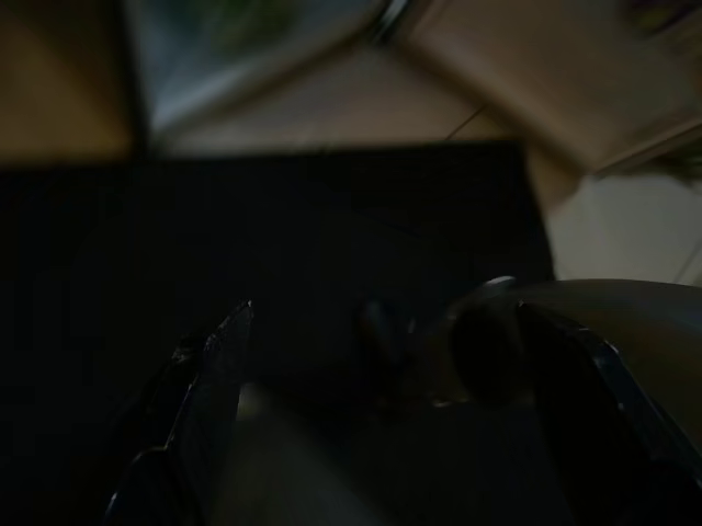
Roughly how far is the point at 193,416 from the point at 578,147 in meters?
1.001

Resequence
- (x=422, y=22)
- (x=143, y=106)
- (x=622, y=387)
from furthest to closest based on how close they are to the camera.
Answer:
(x=422, y=22) → (x=143, y=106) → (x=622, y=387)

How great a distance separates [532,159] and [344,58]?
0.445 meters

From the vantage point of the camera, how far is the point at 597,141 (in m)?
0.882

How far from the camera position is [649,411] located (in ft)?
0.227

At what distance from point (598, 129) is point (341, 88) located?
50.6 centimetres

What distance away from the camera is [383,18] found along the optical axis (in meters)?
0.848

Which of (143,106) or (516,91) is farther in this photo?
(516,91)

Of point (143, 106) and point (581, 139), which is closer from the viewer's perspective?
point (143, 106)

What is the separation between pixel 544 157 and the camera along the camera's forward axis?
95.3 cm

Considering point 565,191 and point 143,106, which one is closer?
point 143,106

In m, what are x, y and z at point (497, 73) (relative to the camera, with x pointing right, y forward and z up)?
(0.267, 0.828, 0.358)

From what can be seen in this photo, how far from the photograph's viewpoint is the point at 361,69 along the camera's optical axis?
87.8 centimetres

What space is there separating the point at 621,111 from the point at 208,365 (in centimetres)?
93.1

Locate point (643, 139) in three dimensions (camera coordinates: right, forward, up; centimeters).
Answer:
(54.5, 83.2, 23.6)

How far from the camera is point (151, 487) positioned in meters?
0.065

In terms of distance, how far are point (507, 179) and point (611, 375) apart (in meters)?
0.886

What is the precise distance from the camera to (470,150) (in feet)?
2.918

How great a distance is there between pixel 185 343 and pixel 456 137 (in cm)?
88.6

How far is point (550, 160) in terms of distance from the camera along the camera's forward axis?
3.131ft

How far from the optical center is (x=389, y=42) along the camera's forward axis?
86.5 centimetres

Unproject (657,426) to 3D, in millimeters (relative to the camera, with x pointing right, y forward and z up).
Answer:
(46, 67, -25)

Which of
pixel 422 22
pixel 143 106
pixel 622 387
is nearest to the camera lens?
pixel 622 387
